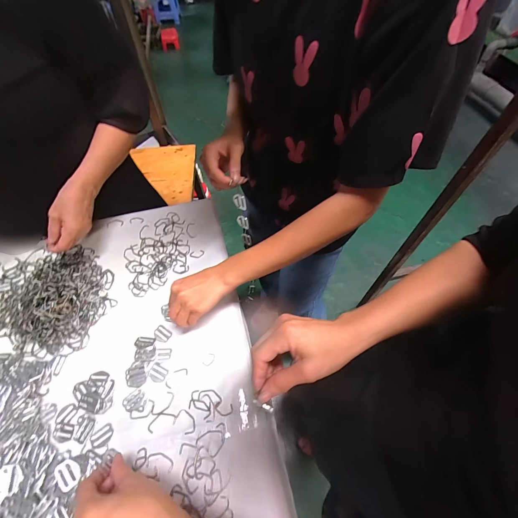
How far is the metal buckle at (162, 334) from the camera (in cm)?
47.7
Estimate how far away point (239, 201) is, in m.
0.465
